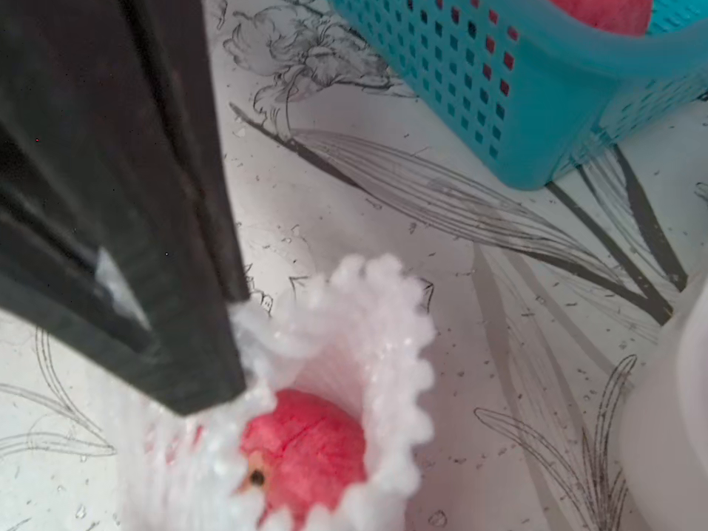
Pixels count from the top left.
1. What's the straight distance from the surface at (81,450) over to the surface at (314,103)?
20.7 centimetres.
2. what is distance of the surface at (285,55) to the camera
31.1 centimetres.
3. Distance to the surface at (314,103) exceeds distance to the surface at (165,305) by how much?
22.2 centimetres.
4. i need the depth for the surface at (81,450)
19.0 centimetres.
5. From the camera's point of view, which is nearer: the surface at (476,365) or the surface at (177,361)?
The surface at (177,361).
